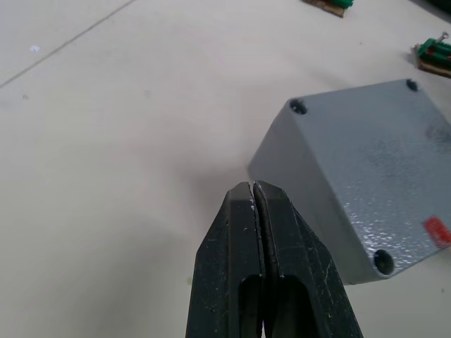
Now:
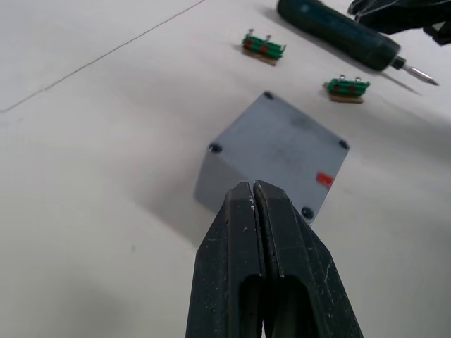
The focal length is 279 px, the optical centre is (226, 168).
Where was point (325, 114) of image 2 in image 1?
hidden
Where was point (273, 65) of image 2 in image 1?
[340, 17]
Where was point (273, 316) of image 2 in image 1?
on the gripper
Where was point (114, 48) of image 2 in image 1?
out of view
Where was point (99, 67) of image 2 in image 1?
[118, 21]
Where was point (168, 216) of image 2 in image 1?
hidden
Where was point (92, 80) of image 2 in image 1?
[112, 40]
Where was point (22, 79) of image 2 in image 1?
[16, 40]
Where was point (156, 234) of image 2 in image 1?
hidden
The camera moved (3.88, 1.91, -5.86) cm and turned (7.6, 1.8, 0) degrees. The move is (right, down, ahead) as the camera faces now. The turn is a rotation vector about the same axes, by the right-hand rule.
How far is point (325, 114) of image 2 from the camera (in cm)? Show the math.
Match in image 1: hidden, so can't triangulate
Estimated depth ≈ 30.0 cm
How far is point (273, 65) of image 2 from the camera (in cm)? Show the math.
Match in image 1: (340, 17)
Lens distortion: small
Corrected for the turn = (340, 17) rotated by (-7.6, -1.8, 0) degrees = (324, 63)
Disparity in x = 324 - 273 = 51 px
Pixels from centre = 324 - 226 = 98 px
Depth = (focal length × move right - pixels from centre × move ahead) / disparity = (279 × 3.88 - 98 × (-5.86)) / 51 = (1082.52 - (-574.28)) / 51 = 1656.8 / 51 = 32.5 cm
